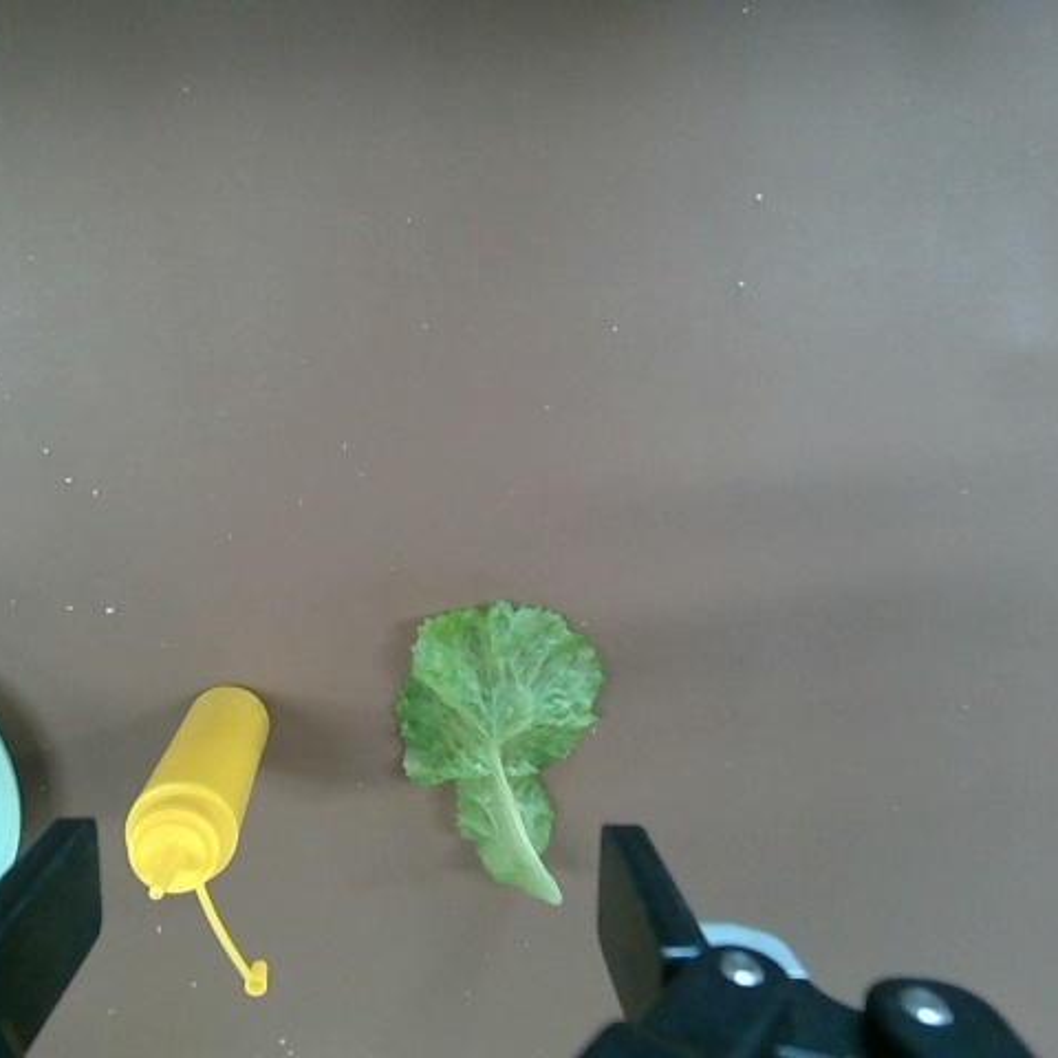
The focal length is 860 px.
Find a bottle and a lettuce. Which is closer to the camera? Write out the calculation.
Bottle: at (190, 810), depth ≈ 35.3 cm
Lettuce: at (503, 684), depth ≈ 48.2 cm
Compare the depths: 35.3 < 48.2
Answer: bottle
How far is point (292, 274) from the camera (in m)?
0.456
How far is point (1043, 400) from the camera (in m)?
0.472
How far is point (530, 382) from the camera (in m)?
0.468
